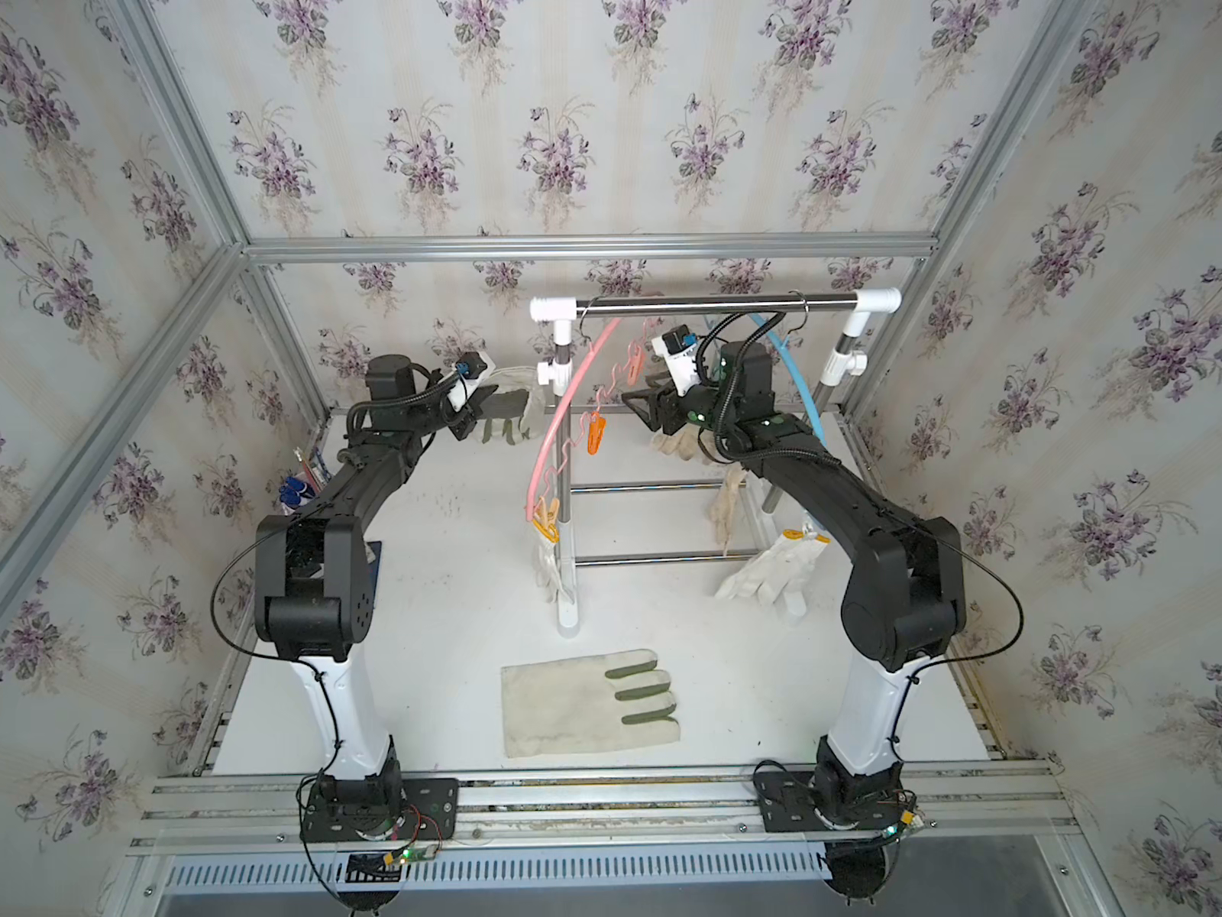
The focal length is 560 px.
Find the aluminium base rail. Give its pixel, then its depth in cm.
(984, 834), 74.8 cm
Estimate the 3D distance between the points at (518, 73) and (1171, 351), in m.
0.891
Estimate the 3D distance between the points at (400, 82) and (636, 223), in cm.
42.0
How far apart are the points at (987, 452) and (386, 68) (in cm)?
108.6
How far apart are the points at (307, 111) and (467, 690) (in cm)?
93.7
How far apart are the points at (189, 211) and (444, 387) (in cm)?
47.6
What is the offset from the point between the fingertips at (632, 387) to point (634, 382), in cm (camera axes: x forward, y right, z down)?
1.6, 0.4, -1.1
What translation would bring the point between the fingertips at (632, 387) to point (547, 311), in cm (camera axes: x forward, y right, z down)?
-23.1, -12.4, -5.8
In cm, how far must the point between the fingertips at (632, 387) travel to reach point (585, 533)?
28.4
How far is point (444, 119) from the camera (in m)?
0.841
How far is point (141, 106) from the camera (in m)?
0.757
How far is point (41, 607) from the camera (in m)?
0.617
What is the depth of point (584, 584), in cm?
97.0
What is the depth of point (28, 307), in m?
0.603
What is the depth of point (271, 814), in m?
0.756
